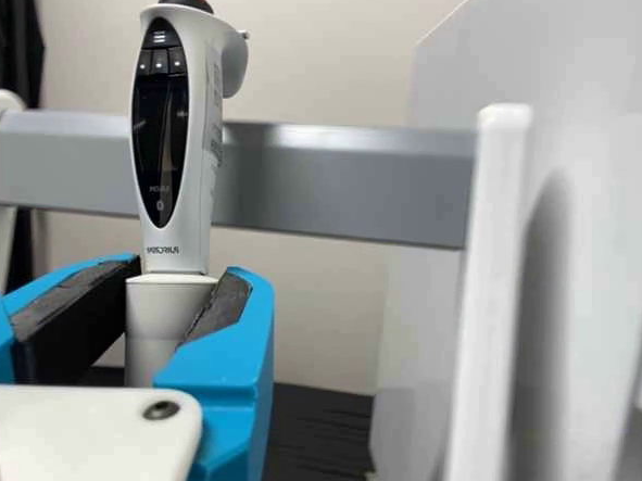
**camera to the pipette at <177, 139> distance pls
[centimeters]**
13.1 centimeters

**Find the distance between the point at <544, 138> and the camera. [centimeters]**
22.8 centimeters

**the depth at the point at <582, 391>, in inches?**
7.4 inches

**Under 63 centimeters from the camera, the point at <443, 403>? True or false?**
True

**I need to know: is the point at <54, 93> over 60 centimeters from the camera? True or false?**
True

